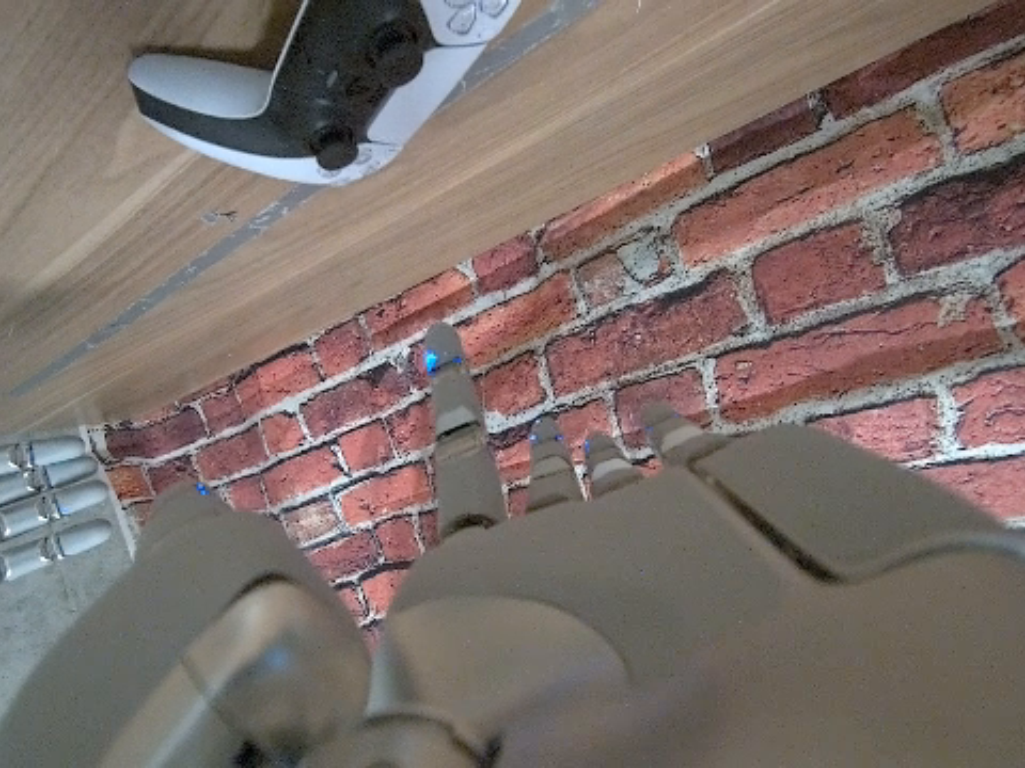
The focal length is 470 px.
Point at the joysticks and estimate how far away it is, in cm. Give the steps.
Location: (336, 77)
Opposite edges: (133, 92), (449, 92)
Size in pixels = 449 - 133 = 316 px
True size ≈ 12.7 cm
Depth = focal length * true size / size in pixels = 470 * 12.7 / 316 = 18.9 cm
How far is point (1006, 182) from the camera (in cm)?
34.3
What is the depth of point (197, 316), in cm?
48.5
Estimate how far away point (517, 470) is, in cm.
54.6
